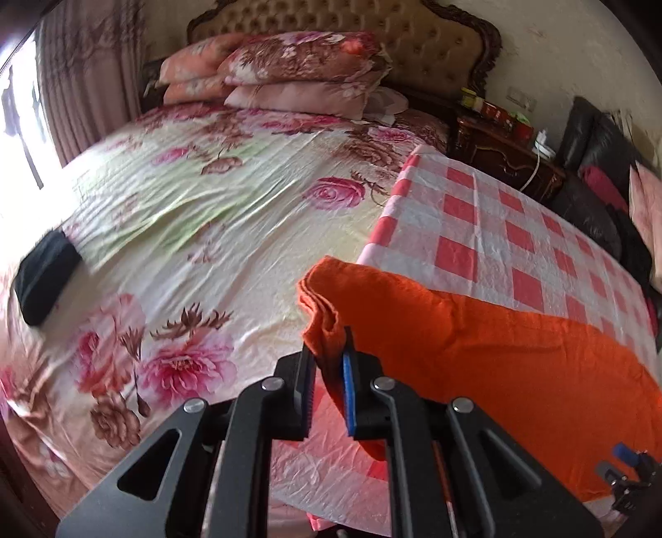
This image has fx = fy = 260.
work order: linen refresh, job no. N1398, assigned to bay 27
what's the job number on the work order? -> the job number is N1398.
The floral bedspread at pixel column 199, row 215 vs the checked sheet at pixel column 497, row 232: how much deeper into the scene is the first? -> 5.8 in
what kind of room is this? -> a bedroom
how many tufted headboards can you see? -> just one
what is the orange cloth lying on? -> a red and white checked sheet
